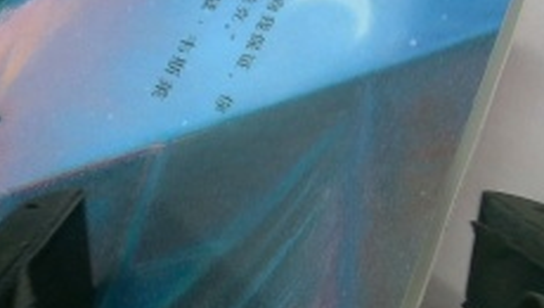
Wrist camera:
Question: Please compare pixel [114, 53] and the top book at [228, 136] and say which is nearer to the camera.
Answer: The top book at [228, 136], by the look of it.

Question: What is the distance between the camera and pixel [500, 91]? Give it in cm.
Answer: About 15.1 cm from the camera.

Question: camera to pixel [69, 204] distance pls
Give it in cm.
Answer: That's 8.5 cm.

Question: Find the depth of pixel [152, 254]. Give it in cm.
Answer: 8.8 cm, roughly.

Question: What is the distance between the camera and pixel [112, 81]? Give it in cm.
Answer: The camera is 12.0 cm from pixel [112, 81].

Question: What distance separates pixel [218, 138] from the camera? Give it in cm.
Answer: It's 9.6 cm away.

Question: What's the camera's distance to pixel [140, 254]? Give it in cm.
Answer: I'd say 8.8 cm.

